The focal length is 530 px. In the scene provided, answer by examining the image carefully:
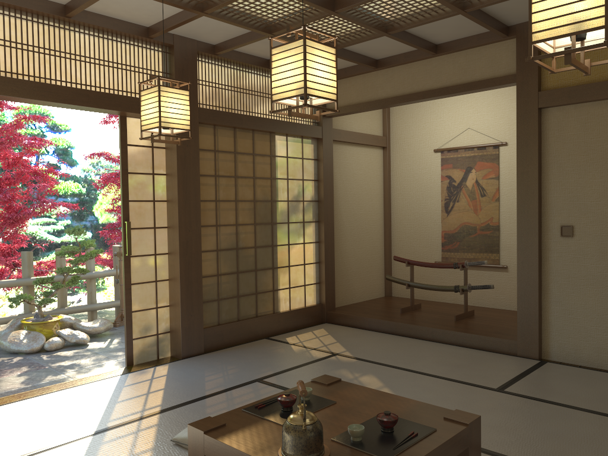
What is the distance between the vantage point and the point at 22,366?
5135 millimetres

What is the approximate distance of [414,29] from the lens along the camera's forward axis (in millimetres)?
4811

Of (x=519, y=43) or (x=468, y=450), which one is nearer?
(x=468, y=450)

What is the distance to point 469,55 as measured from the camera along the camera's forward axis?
509 centimetres

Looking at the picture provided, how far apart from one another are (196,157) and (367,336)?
257 centimetres

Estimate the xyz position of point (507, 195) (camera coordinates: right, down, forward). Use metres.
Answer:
(2.42, -0.38, 6.25)

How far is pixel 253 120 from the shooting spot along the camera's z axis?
5.52 metres

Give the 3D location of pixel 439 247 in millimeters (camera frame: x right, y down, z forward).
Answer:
(1769, 253, 6897)

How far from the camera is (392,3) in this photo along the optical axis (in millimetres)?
4077

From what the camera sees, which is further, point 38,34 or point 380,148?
point 380,148

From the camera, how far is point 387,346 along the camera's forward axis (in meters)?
5.21

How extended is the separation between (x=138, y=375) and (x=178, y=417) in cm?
107

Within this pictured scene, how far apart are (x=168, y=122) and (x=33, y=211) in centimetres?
454

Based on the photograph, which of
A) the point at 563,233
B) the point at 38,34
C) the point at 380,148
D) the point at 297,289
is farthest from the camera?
the point at 380,148

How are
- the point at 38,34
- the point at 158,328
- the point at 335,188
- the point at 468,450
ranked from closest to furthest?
the point at 468,450, the point at 38,34, the point at 158,328, the point at 335,188

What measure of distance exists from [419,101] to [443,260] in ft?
7.41

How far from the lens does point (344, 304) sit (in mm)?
6768

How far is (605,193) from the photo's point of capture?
433cm

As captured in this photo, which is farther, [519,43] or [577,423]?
[519,43]

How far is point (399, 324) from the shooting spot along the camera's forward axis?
18.7ft

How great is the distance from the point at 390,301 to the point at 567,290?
2.70 m

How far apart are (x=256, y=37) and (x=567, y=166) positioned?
2.95 m

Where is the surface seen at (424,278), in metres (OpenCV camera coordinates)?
(1.61, 0.68, 7.06)
